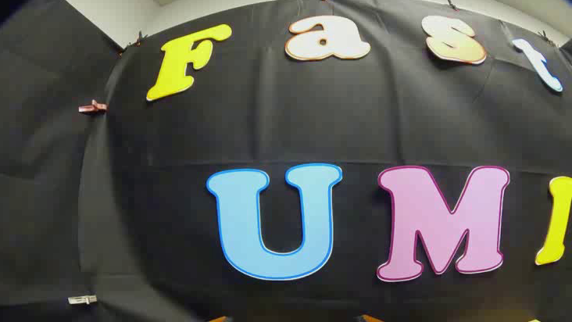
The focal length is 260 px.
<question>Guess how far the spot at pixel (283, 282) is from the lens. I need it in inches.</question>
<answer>about 21.8 in</answer>
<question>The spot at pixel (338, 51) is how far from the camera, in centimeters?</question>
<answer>about 66.6 cm</answer>
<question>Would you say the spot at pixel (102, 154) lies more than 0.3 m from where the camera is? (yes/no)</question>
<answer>yes</answer>
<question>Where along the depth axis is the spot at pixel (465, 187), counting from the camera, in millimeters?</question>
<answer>about 485 mm</answer>
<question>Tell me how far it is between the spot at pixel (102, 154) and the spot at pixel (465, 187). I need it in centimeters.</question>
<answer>about 107.6 cm</answer>
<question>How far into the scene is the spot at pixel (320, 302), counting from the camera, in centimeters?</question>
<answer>about 53.0 cm</answer>
